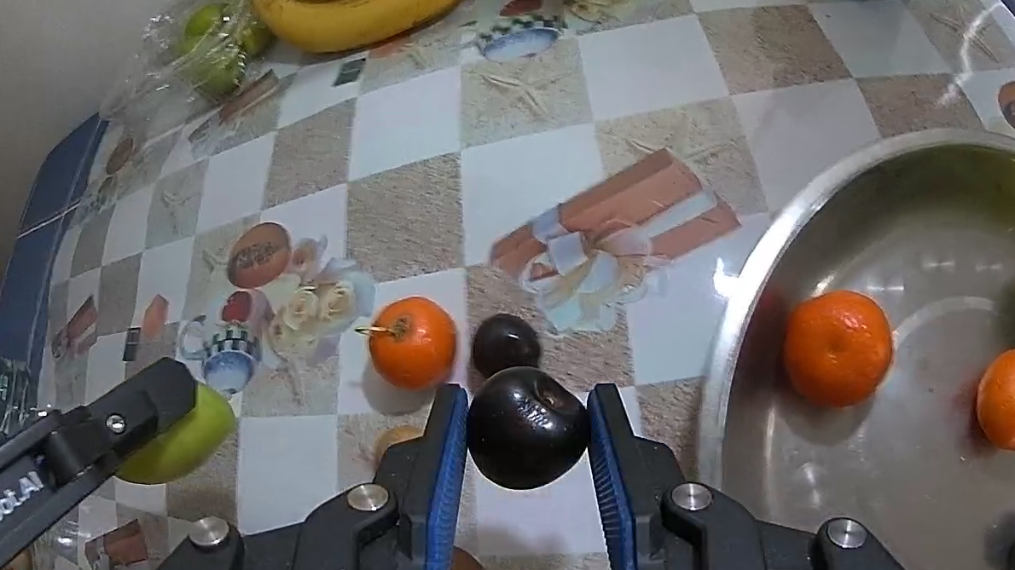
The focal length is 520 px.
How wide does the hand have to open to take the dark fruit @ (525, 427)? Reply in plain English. For the dark fruit @ (525, 427), the width is 2.7 centimetres.
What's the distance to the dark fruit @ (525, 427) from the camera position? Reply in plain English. The distance between the lens and the dark fruit @ (525, 427) is 11.0 centimetres.
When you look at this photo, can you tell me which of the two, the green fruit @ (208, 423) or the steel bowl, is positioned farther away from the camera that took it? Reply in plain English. In terms of distance to the camera, between the green fruit @ (208, 423) and the steel bowl the larger belongs to the steel bowl.
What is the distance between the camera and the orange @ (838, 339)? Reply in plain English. The depth of the orange @ (838, 339) is 14.0 centimetres.
